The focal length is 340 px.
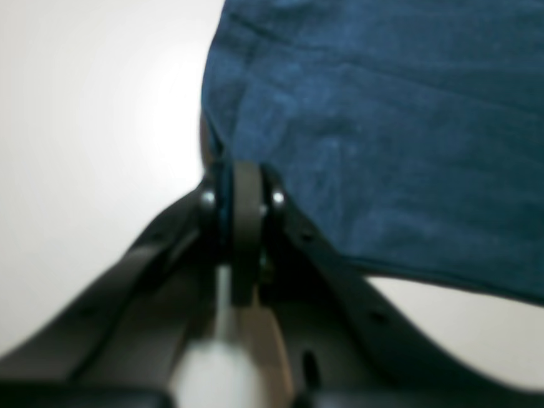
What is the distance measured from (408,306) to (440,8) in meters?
0.151

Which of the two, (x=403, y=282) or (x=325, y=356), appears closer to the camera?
(x=325, y=356)

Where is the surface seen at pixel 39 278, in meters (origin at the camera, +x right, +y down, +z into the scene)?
(-0.075, 0.024, 0.101)

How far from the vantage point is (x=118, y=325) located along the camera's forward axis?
5.7cm

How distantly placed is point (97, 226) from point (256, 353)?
0.227ft

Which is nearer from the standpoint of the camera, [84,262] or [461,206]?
[84,262]

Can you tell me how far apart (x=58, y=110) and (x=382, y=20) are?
0.513 feet

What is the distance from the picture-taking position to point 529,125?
17.6 cm

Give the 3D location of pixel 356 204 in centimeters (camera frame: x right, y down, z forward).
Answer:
(3.3, 0.0, 14.1)

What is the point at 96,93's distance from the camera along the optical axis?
0.396ft

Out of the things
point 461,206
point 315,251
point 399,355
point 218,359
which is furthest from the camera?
point 461,206

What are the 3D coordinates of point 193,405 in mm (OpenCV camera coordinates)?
(-26, 65, 107)

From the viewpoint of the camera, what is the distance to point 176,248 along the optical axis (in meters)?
0.079

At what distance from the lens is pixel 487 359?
13.9 centimetres

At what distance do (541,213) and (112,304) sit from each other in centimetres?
17.9

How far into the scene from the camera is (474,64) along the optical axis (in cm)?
18.2

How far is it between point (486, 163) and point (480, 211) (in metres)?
0.025

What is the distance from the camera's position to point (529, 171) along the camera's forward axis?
6.62 inches

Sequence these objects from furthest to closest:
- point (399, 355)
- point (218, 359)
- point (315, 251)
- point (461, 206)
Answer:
point (461, 206) > point (218, 359) > point (315, 251) > point (399, 355)

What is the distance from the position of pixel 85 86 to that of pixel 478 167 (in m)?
0.171

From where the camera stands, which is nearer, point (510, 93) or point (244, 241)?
point (244, 241)

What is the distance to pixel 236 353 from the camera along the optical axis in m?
0.114

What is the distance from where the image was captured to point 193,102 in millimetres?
130
